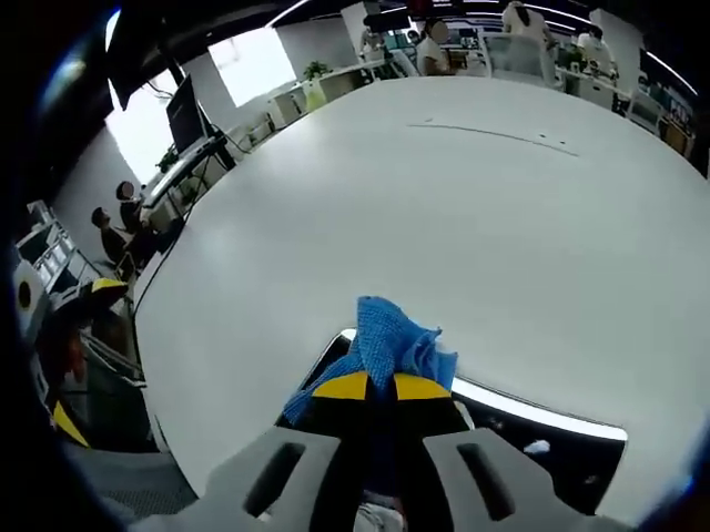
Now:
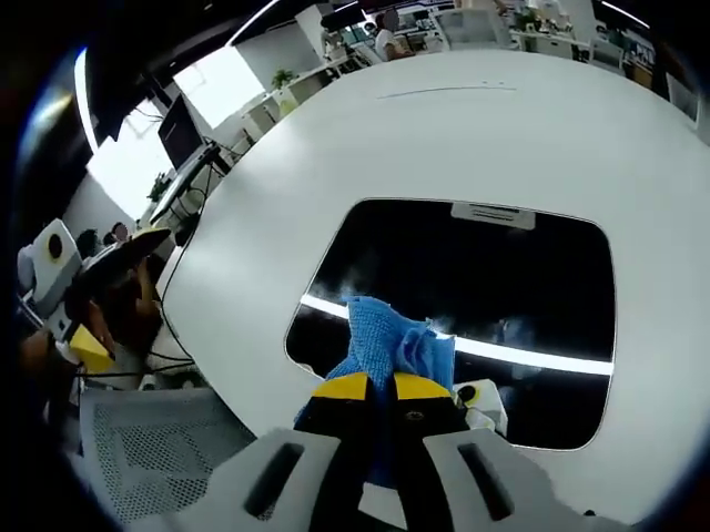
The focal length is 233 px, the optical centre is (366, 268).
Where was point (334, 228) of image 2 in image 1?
[309, 357]
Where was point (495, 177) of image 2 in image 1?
[544, 340]
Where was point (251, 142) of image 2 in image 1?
[271, 129]
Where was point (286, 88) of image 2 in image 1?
[317, 81]
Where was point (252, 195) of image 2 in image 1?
[234, 228]
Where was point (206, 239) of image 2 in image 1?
[181, 265]
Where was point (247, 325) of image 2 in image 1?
[205, 427]
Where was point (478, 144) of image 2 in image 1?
[535, 260]
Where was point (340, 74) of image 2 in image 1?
[373, 78]
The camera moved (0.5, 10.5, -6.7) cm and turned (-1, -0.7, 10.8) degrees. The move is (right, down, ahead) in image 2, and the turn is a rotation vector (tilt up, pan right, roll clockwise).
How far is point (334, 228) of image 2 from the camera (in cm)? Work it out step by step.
Same point in image 1: (309, 357)
Lens distortion: small
Corrected for the turn = (309, 357) rotated by (1, 0.7, -10.8) degrees = (329, 361)
Parallax in y = 361 - 228 = 133 px
Pixels from centre = 361 - 268 = 93 px
Depth = (focal length · move down - pixels from centre · move ahead) / parallax = (233 · 10.5 - 93 · (-6.7)) / 133 = (2446.5 - (-623.1)) / 133 = 3069.6 / 133 = 23.1 cm
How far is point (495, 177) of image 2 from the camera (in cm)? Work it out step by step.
Same point in image 1: (544, 340)
Lens distortion: too large to triangulate
Estimated depth ≈ 17.8 cm
